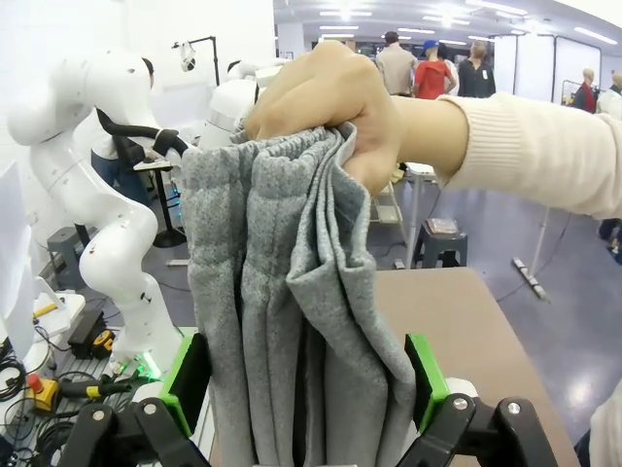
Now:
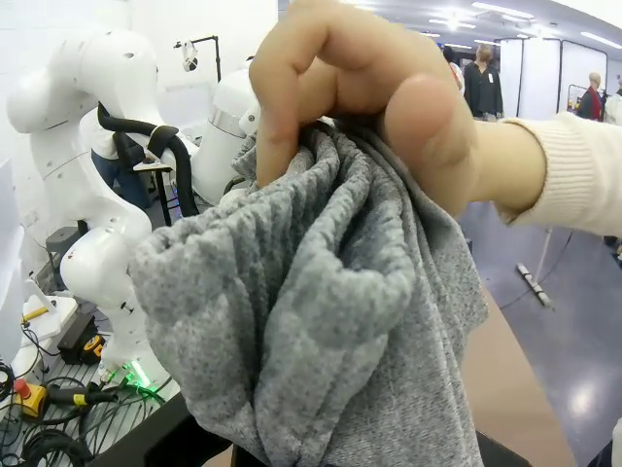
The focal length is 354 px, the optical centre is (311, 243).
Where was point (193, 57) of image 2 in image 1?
[191, 58]
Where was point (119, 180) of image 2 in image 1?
[118, 180]
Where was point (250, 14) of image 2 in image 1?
[246, 13]
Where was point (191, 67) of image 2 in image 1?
[189, 67]
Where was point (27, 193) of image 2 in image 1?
[28, 194]
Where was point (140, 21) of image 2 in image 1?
[137, 22]
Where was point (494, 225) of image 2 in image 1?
[488, 219]
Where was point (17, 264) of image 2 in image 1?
[28, 261]
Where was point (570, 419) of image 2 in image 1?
[566, 408]
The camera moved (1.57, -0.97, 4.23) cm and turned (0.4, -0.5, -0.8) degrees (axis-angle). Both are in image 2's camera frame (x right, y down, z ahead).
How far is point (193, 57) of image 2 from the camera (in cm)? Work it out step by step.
In image 1: (191, 58)
Lens distortion: too large to triangulate
Depth by eye ≈ 213.0 cm
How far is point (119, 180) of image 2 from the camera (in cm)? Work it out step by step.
In image 1: (118, 180)
Lens distortion: too large to triangulate
Depth by eye ≈ 259.4 cm
